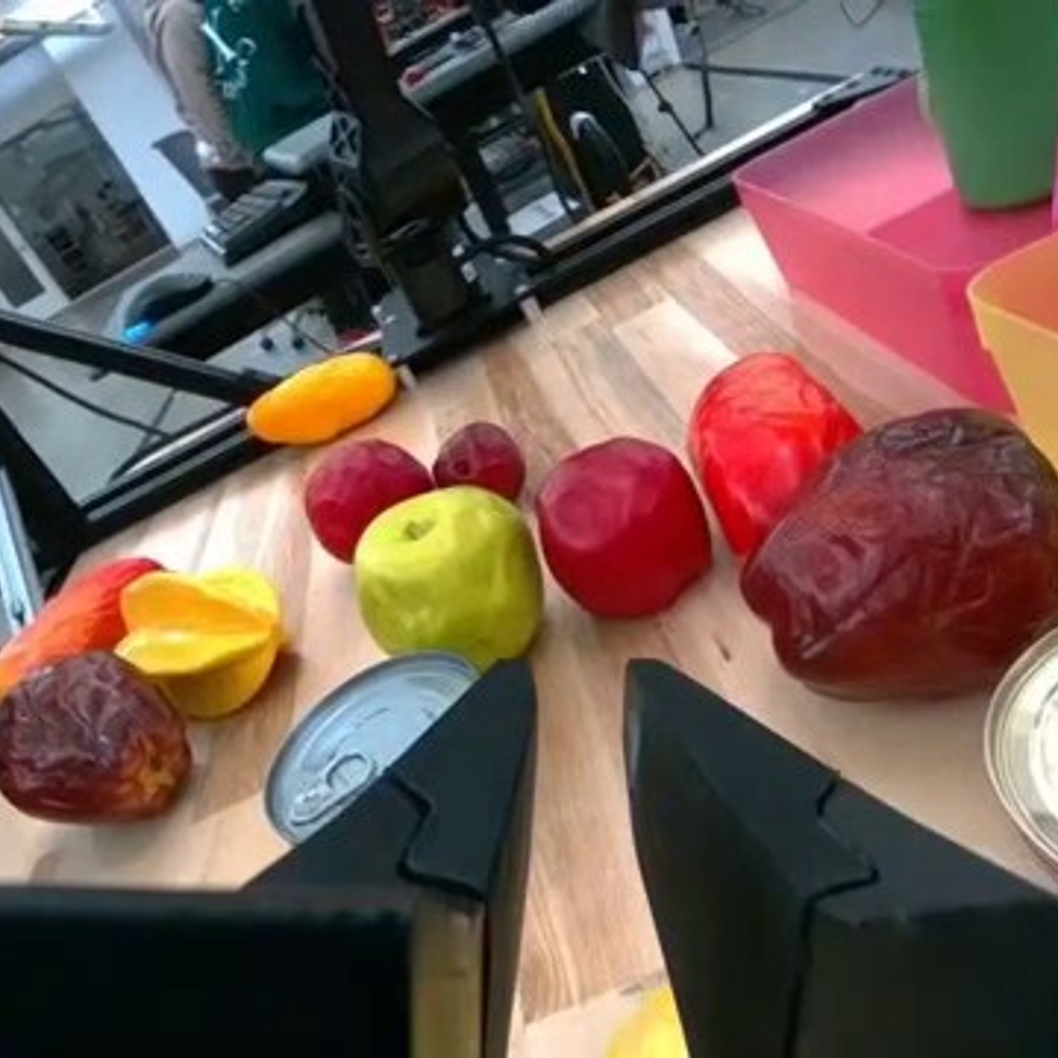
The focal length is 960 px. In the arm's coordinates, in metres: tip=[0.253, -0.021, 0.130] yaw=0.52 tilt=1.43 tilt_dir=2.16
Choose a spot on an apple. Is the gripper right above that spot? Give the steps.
Apple: at (451, 598)
Where the gripper would land: below the picture
Gap right in the picture ≈ -0.079 m
Gap up in the picture ≈ 0.211 m
Picture right, in the arm's axes = (cos(yaw), sin(yaw)) = (cos(0.52), sin(0.52)) = (0.868, 0.497)
Picture up, in the arm's axes = (-sin(yaw), cos(yaw)) = (-0.497, 0.868)
Move = gap right × picture right + gap up × picture up = -0.079 × (0.868, 0.497) + 0.211 × (-0.497, 0.868) = (-0.173, 0.144) m
Goal = tip + move = (0.253, -0.021) + (-0.173, 0.144) = (0.080, 0.123) m
Length of the move = √((-0.173)² + 0.144²) = 0.225 m
Lined up (within 0.02 m)? 0.225 ≥ 0.02, so no
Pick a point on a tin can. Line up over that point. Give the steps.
Tin can: at (386, 703)
Where the gripper would land: below the picture
Gap right in the picture ≈ -0.112 m
Gap up in the picture ≈ 0.184 m
Picture right, in the arm's axes = (cos(yaw), sin(yaw)) = (cos(0.52), sin(0.52)) = (0.868, 0.497)
Picture up, in the arm's axes = (-sin(yaw), cos(yaw)) = (-0.497, 0.868)
Move = gap right × picture right + gap up × picture up = -0.112 × (0.868, 0.497) + 0.184 × (-0.497, 0.868) = (-0.189, 0.104) m
Goal = tip + move = (0.253, -0.021) + (-0.189, 0.104) = (0.064, 0.083) m
Length of the move = √((-0.189)² + 0.104²) = 0.216 m
Lined up already (within 0.02 m)? 0.216 ≥ 0.02, so no
